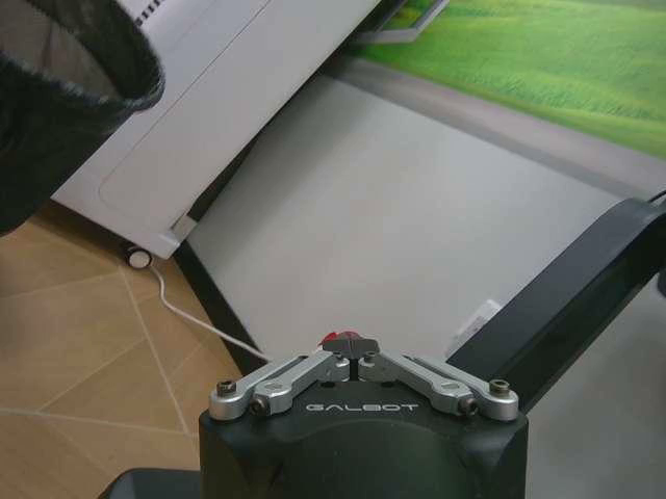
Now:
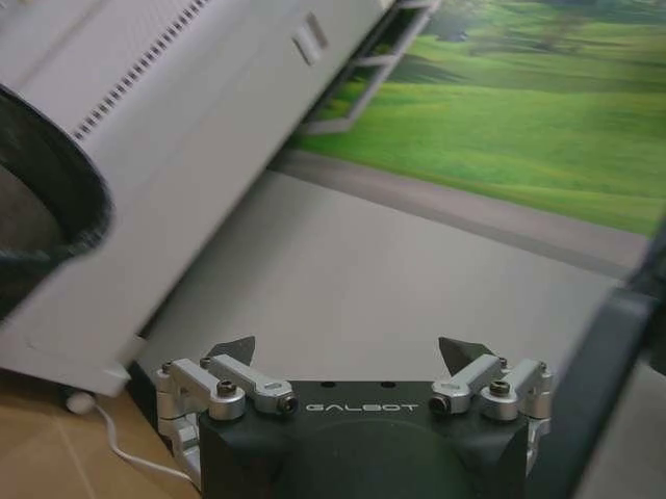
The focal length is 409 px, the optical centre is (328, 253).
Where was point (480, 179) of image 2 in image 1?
[538, 100]
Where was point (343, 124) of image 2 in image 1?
[410, 34]
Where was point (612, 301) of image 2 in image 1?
[619, 208]
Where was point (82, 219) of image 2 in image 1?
[148, 72]
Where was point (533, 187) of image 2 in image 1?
[592, 113]
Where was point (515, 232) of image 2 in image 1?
[561, 157]
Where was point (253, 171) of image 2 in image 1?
[310, 68]
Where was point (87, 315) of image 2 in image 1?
[149, 182]
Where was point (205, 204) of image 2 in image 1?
[261, 94]
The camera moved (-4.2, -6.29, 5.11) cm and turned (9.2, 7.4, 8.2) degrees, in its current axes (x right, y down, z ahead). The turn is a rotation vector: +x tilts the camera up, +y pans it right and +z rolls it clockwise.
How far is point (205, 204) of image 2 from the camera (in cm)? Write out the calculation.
Match in image 1: (261, 94)
Lens distortion: small
With the camera's turn undone = (261, 94) rotated by (-9.2, -7.4, -8.2) degrees = (192, 176)
Disparity in y = 176 - 204 = -28 px
Pixels from centre = 176 - 253 = -77 px
Depth = (focal length × move down - pixels from centre × move ahead) / disparity = (409 × (-6.29) - (-77) × 5.11) / (-28) = (-2572.61 - (-393.47)) / (-28) = -2179.14 / (-28) = 77.8 cm
